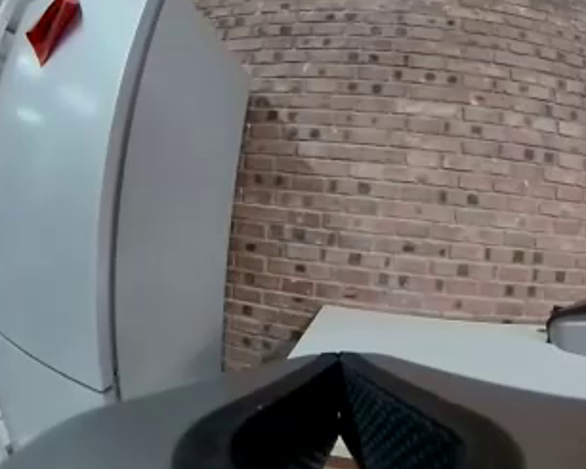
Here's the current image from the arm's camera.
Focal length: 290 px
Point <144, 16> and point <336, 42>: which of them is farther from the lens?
Point <336, 42>, it's more distant.
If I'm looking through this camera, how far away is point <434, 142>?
Somewhere near 85.6 centimeters.
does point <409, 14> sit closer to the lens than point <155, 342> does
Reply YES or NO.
NO
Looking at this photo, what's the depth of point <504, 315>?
81.1 centimeters from the camera.
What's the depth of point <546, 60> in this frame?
It's about 72.1 centimeters away.
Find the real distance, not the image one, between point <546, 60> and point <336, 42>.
Approximately 82.2 centimeters.
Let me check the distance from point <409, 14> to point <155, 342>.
~133.3 centimeters
